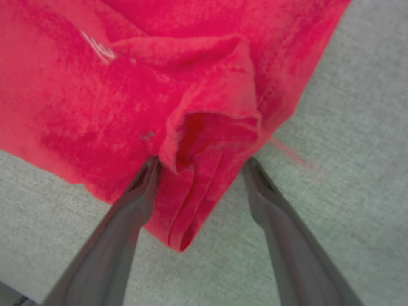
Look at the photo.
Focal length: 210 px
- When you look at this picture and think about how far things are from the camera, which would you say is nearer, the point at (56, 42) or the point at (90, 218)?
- It's the point at (56, 42).
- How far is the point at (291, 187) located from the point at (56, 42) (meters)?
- Somewhere around 0.122 metres.
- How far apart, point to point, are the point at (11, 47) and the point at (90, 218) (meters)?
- 0.088 metres or so.
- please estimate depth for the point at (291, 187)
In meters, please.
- Depth: 0.094 metres.
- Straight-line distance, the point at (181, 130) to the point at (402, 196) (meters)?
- About 0.104 metres.
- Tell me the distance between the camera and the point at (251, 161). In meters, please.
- Somewhere near 0.093 metres.
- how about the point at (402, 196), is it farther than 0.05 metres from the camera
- yes
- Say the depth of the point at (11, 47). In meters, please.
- 0.086 metres, roughly.
